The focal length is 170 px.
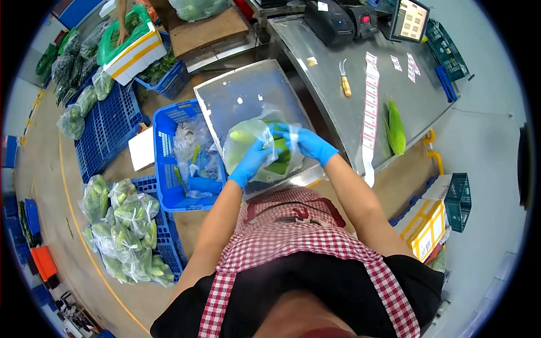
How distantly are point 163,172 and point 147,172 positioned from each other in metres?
0.46

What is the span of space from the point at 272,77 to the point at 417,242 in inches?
66.26

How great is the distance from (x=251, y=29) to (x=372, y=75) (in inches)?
32.05

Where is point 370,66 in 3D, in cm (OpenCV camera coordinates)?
(49.6, -48.4, 61.7)

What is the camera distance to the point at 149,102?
129.3 cm

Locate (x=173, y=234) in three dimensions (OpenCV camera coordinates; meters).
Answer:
(-0.793, 0.570, 1.234)

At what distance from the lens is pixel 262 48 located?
2.990 feet

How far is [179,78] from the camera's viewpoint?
45.54 inches

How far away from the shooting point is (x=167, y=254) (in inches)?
45.09

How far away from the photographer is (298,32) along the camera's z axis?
0.59 m

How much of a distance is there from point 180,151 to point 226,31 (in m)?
0.91

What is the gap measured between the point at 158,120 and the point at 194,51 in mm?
521

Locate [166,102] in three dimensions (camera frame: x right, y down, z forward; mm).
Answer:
(-986, -638, 1409)

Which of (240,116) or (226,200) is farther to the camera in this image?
(240,116)

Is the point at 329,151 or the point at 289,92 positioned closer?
the point at 329,151

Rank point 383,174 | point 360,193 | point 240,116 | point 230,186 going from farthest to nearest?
1. point 383,174
2. point 240,116
3. point 230,186
4. point 360,193

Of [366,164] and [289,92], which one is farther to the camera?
[289,92]

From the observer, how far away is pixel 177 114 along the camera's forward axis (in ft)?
3.79

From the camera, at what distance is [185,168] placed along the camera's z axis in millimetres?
1215

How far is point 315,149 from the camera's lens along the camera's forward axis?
1.440 feet

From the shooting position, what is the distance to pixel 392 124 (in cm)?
58.1

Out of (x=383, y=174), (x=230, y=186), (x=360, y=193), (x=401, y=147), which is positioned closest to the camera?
(x=360, y=193)

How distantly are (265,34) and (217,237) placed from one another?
40.06 inches
